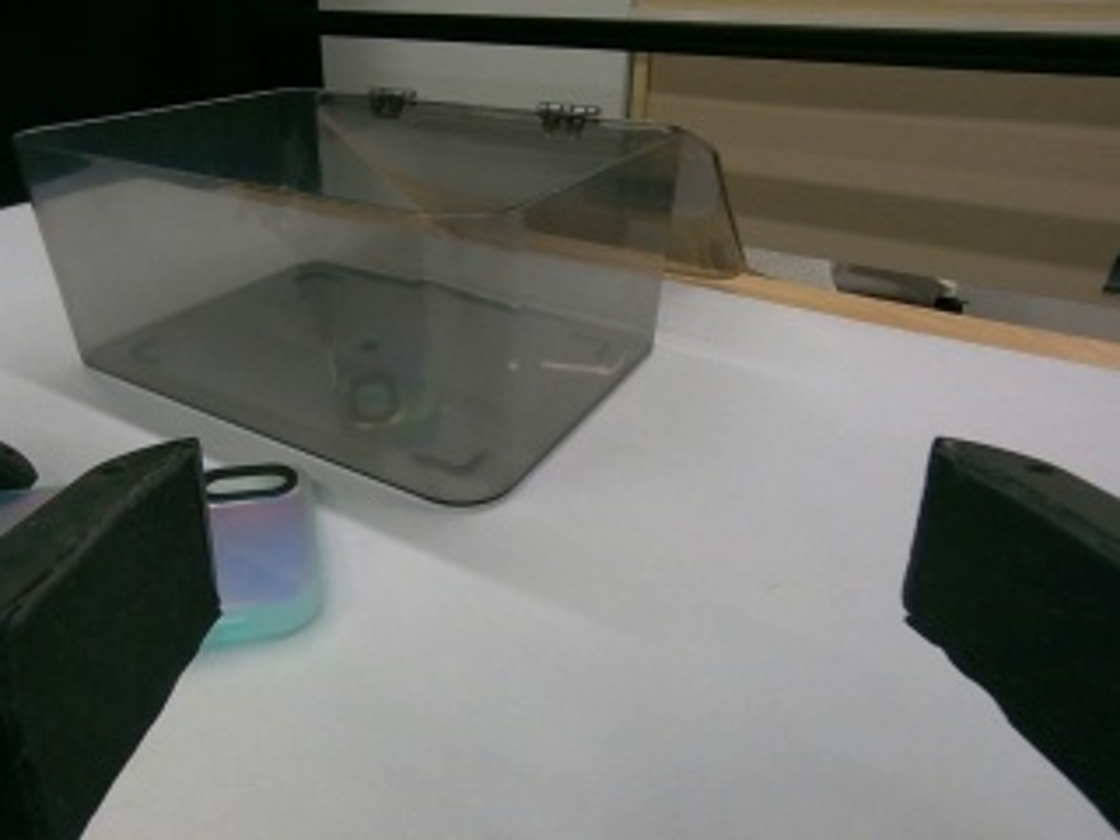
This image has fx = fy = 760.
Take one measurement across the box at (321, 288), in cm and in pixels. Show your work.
Actual size: about 25.0 cm
Opposite edges: (54, 266), (653, 317)
Size in the image = sqrt((653 - 54)^2 + (317 - 266)^2) = 601 px
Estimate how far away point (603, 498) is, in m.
0.258
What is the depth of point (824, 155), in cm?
130.4
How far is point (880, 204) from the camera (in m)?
1.296
